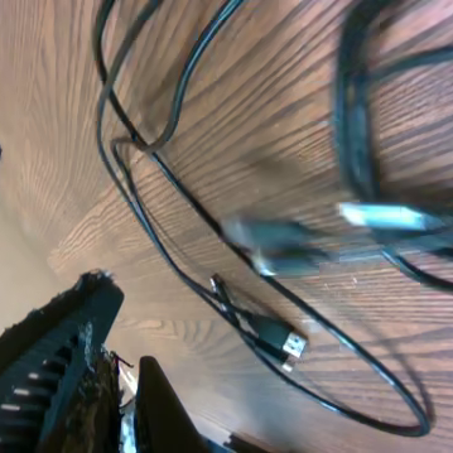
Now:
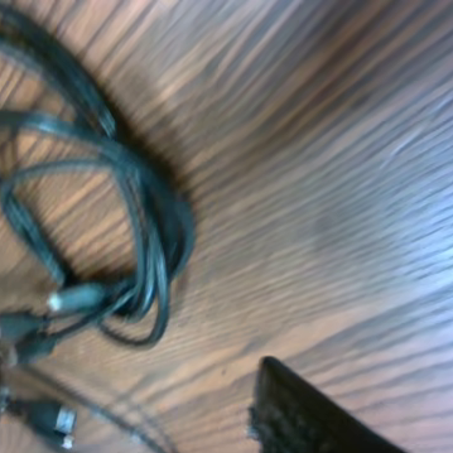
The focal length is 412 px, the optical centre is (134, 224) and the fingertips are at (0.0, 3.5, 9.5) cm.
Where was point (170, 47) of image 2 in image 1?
out of view
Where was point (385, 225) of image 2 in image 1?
out of view
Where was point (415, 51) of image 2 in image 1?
out of view
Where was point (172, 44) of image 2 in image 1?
out of view
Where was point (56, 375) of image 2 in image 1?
[303, 297]
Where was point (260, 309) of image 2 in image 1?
out of view
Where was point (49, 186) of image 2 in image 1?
[433, 81]
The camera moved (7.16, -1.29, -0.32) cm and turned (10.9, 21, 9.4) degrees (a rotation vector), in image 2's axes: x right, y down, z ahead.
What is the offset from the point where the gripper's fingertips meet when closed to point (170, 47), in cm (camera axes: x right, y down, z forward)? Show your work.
Match in image 1: out of view, so can't triangulate
Depth by eye ≈ 11.6 cm
Right of the camera = (x − centre x) × depth ÷ focal length = (170 − 134) × 11.6 ÷ 412 = 1.0 cm
Down from the camera = (y − centre y) × depth ÷ focal length = (47 − 224) × 11.6 ÷ 412 = -5.0 cm
Offset = (right, down, depth) − fingertips = (1.0, -5.0, 11.6) − (0.0, 3.5, 9.5) = (1.0, -8.5, 2.1) cm
Between the fingers? no
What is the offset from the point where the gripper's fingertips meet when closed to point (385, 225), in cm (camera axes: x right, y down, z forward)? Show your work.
Match in image 1: out of view, so can't triangulate
Depth by eye ≈ 11.7 cm
Right of the camera = (x − centre x) × depth ÷ focal length = (385 − 134) × 11.7 ÷ 412 = 7.1 cm
Down from the camera = (y − centre y) × depth ÷ focal length = (225 − 224) × 11.7 ÷ 412 = 0.0 cm
Offset = (right, down, depth) − fingertips = (7.1, 0.0, 11.7) − (0.0, 3.5, 9.5) = (7.1, -3.5, 2.2) cm
Between the fingers? no
